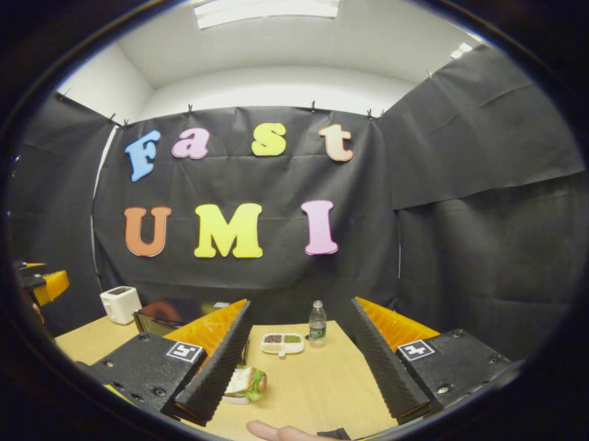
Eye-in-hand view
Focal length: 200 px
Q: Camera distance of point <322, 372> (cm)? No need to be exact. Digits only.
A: 42
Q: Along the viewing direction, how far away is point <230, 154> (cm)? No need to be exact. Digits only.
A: 98
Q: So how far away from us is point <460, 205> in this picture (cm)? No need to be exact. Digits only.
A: 52
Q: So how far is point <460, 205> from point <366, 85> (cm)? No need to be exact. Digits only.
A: 141
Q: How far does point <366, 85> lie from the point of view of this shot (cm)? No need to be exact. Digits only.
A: 120
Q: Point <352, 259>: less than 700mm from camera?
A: No
